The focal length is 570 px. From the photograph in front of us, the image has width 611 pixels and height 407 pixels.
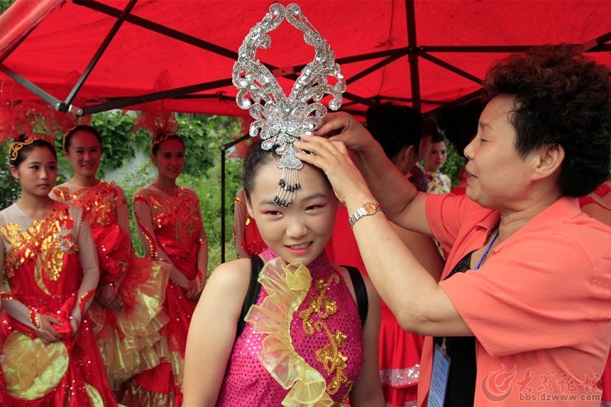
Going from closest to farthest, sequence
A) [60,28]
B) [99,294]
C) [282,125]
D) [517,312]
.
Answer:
[517,312], [282,125], [60,28], [99,294]

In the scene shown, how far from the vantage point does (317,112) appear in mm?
1558

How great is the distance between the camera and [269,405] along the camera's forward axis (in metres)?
1.45

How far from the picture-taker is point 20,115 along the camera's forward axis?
347 centimetres

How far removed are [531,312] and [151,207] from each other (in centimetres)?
372

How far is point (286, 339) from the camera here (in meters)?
1.46

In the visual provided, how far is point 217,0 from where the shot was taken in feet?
9.25

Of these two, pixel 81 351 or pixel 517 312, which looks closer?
pixel 517 312

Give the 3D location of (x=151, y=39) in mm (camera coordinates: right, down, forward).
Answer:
(-913, -976, 3375)

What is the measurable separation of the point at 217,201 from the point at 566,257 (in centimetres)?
874

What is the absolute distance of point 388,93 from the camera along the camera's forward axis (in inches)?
210

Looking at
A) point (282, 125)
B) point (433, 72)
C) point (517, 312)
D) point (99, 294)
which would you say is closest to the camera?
point (517, 312)

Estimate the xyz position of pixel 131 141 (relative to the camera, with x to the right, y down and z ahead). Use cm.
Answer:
(-286, -102, 933)

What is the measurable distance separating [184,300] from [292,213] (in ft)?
10.7

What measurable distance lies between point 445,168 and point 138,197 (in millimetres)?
7428

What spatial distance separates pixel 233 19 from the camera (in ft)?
10.2

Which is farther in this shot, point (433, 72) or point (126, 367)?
point (433, 72)

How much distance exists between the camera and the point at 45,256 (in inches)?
127

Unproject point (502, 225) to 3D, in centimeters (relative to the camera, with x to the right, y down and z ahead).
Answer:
(55, 6, 159)

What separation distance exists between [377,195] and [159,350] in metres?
2.70

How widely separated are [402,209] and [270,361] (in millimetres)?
844

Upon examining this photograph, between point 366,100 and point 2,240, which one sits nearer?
point 2,240

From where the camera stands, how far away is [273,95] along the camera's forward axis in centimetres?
148
